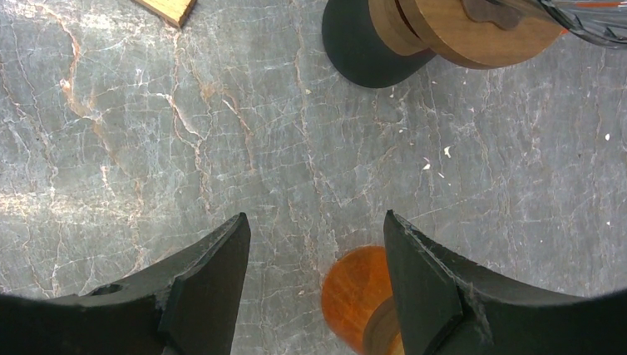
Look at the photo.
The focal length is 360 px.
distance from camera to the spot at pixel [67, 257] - 10.2 inches
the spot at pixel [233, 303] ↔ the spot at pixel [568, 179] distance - 15.5 inches
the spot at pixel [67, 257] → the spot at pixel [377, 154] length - 9.9 inches
